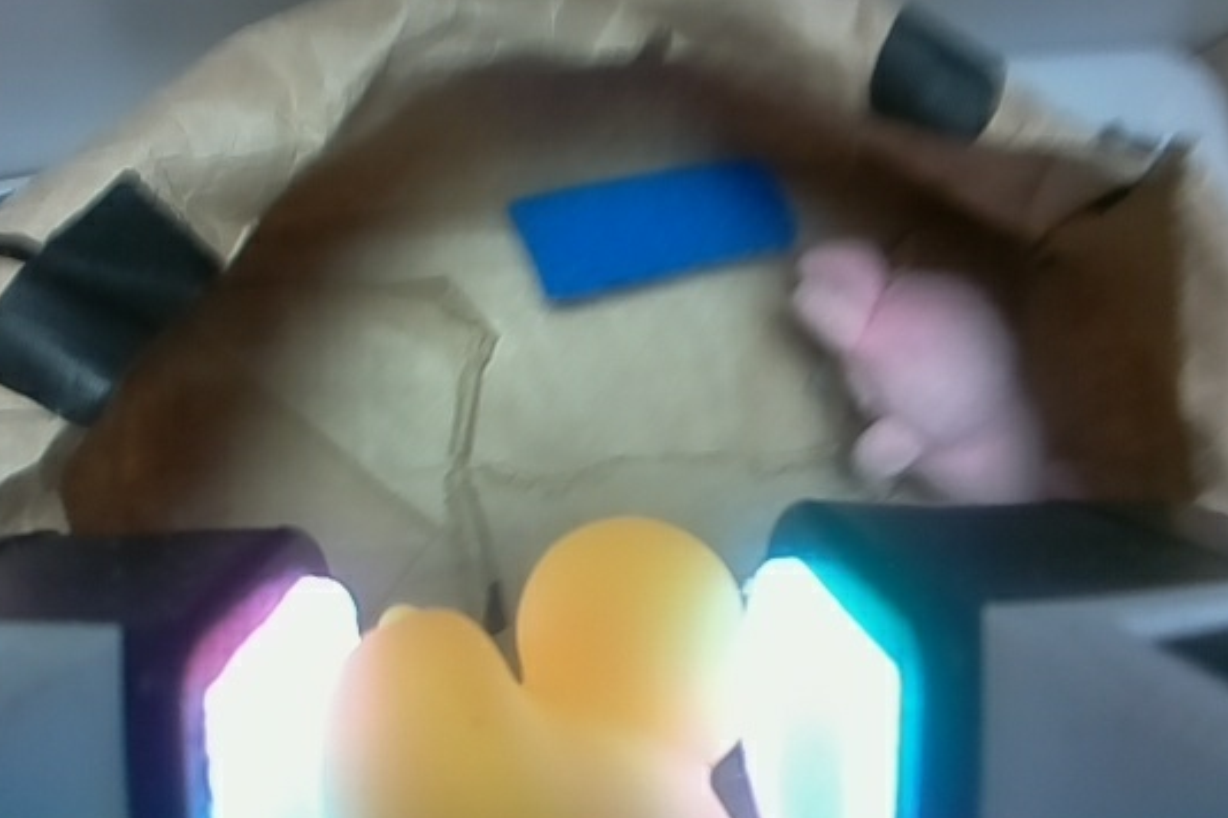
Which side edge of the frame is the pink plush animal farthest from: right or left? Left
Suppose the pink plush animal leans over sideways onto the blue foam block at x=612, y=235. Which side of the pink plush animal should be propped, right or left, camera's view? Left
